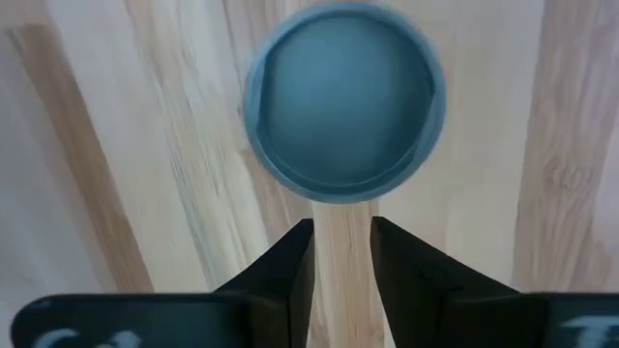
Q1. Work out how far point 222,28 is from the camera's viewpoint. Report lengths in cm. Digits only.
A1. 17.0

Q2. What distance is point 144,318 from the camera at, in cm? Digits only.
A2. 3.6

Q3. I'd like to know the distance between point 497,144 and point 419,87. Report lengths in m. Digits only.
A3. 0.111

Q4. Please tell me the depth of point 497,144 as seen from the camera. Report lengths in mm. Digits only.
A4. 182

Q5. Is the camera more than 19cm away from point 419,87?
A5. No.

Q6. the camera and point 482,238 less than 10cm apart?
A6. No.

